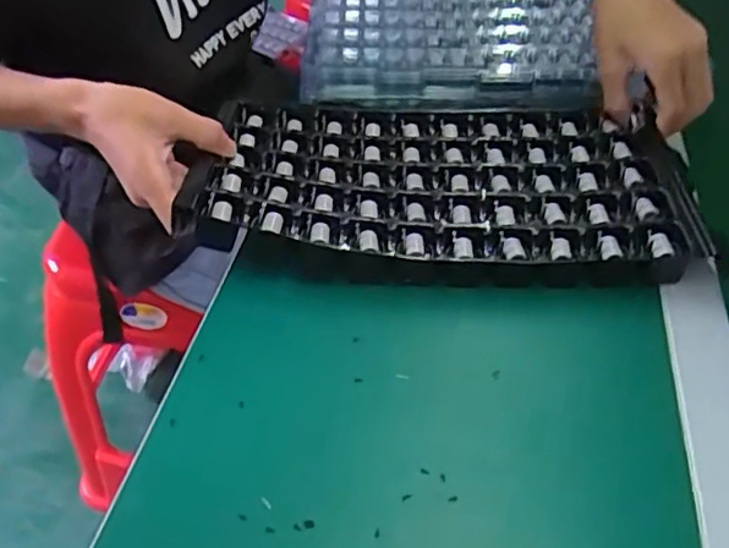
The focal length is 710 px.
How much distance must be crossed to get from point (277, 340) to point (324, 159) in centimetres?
16.5

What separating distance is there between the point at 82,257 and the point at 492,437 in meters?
0.608

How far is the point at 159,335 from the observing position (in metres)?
0.875

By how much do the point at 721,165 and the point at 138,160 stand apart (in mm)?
1104

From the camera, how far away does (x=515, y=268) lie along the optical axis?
0.467 metres

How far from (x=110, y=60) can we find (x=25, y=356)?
0.856 m

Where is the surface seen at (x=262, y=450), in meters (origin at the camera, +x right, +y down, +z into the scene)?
(-0.057, 0.099, 0.394)

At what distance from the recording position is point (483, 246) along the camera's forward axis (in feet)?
1.581

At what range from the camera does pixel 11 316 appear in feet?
4.642

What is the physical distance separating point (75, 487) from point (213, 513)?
893 mm

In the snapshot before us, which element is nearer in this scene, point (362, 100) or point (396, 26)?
point (362, 100)

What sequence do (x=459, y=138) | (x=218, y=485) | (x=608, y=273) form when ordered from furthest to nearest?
(x=459, y=138) → (x=608, y=273) → (x=218, y=485)

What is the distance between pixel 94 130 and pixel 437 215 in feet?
0.815

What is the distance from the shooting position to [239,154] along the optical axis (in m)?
0.534

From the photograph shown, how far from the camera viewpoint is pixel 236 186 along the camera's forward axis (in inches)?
19.34

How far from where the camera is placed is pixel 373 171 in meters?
0.538

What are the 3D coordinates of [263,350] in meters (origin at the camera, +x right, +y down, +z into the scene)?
(-0.063, 0.048, 0.441)

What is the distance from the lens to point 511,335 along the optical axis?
447 mm

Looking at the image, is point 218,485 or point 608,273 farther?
point 608,273

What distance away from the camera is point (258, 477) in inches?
14.96

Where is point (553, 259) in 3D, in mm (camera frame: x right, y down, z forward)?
(126, -9, 470)

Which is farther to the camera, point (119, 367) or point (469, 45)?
point (119, 367)

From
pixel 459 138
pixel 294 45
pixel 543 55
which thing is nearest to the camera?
pixel 459 138
